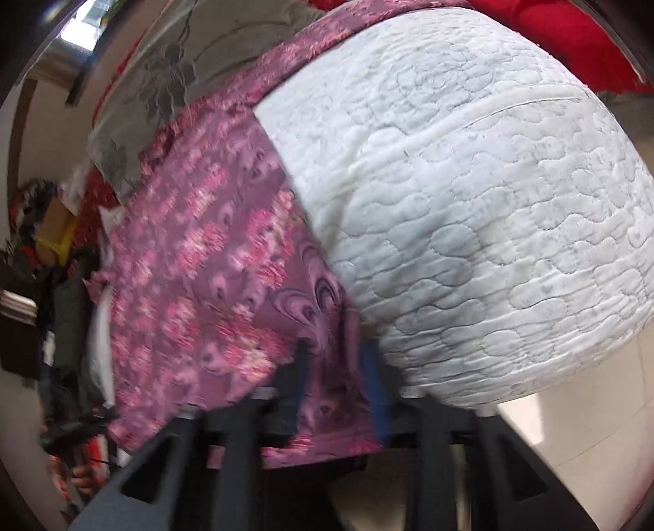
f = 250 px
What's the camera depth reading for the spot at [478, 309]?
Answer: Close to 11.0 cm.
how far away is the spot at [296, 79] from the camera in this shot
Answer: I'd say 21.0 cm.
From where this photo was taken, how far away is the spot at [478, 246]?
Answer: Depth: 10.7 cm.
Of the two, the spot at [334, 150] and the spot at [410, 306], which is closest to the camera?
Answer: The spot at [410, 306], I think.
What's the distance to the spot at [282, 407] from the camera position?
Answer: The camera is 7.0 cm from the spot at [282, 407].
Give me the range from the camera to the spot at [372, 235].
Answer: Depth: 13.9 cm.
